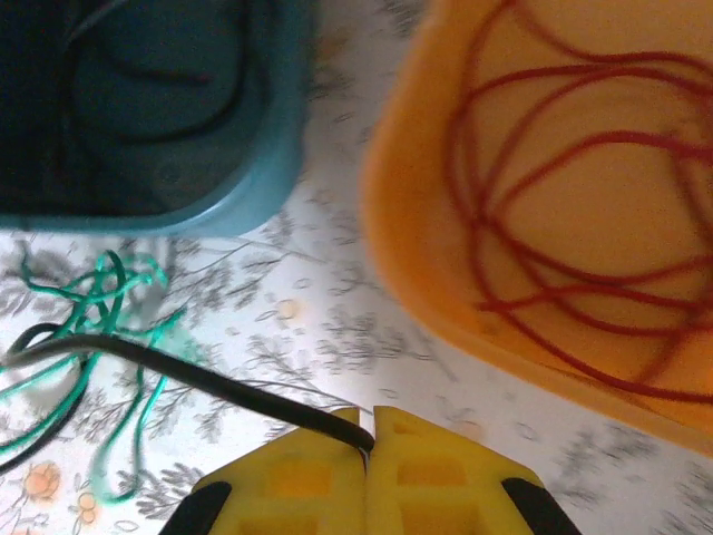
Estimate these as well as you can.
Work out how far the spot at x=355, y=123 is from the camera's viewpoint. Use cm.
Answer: About 20.6 centimetres
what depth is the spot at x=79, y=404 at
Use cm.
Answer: About 20.8 centimetres
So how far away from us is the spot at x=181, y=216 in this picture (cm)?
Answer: About 14.1 centimetres
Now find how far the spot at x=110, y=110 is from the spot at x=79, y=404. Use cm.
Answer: About 14.9 centimetres
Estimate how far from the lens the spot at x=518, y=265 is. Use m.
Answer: About 0.181 metres
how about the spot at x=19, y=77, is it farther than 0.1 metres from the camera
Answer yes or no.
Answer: Yes
